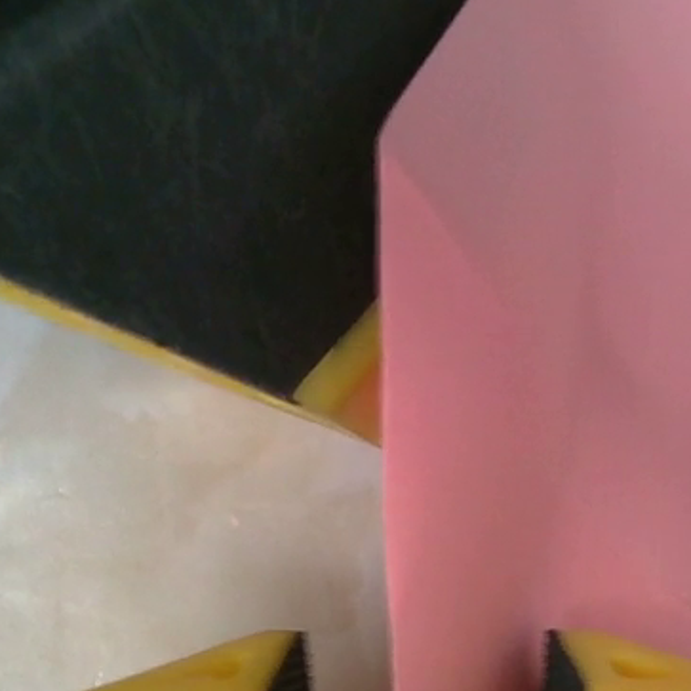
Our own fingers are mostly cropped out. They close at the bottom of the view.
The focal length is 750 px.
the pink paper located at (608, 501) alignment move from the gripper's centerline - 29 millimeters right, 2 millimeters up
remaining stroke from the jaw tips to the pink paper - 33 millimeters
